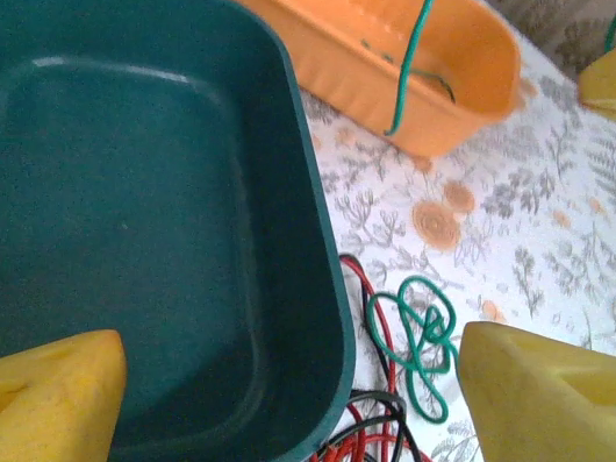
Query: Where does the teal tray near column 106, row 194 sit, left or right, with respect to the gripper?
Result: Left
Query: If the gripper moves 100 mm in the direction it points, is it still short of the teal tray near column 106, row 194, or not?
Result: Yep
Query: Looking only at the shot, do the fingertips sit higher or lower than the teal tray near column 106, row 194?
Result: Lower
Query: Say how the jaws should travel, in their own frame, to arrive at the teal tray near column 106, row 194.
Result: Left 96 mm, down 38 mm, forward 142 mm
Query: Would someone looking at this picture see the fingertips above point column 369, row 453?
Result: Yep
